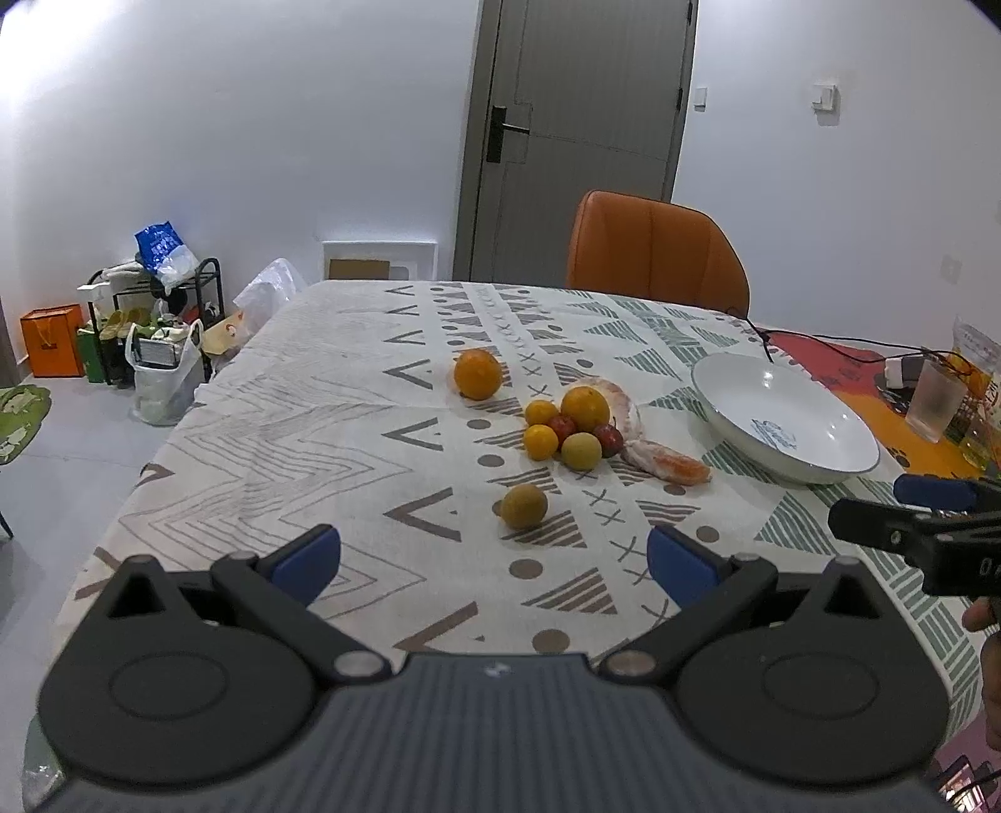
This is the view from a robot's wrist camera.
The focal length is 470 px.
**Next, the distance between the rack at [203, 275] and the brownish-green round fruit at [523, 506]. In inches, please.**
approximately 73.3in

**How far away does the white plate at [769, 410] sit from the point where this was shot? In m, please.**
approximately 0.429m

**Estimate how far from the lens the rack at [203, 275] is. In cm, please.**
approximately 154.5cm

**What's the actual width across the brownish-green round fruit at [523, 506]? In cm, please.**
approximately 2.6cm

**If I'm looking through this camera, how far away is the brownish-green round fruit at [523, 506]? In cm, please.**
approximately 26.2cm

